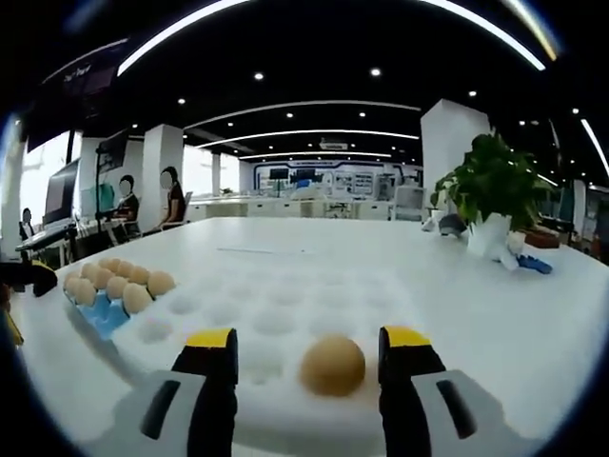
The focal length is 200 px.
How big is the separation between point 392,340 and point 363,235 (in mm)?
602

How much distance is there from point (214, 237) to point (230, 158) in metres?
5.688

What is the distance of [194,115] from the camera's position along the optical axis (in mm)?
3370

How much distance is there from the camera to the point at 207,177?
5.316 metres

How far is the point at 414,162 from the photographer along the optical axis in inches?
205.14

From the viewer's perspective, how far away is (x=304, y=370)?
110 millimetres

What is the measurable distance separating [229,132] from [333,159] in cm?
318.2

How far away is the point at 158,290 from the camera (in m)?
0.197

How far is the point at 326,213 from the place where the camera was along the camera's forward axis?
3.417 meters

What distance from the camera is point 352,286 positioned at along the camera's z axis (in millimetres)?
249

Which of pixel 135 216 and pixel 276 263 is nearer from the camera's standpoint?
pixel 276 263

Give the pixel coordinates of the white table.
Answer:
(533, 314)

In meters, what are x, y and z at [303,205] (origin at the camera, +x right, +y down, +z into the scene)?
(-0.069, -0.443, 2.838)

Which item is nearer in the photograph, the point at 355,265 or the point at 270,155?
the point at 355,265

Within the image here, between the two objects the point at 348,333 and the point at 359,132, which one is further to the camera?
the point at 359,132

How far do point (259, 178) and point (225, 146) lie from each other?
151.6 centimetres

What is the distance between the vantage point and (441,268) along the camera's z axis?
1.184 feet

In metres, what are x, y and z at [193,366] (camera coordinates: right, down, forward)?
(-0.050, 0.056, 0.063)
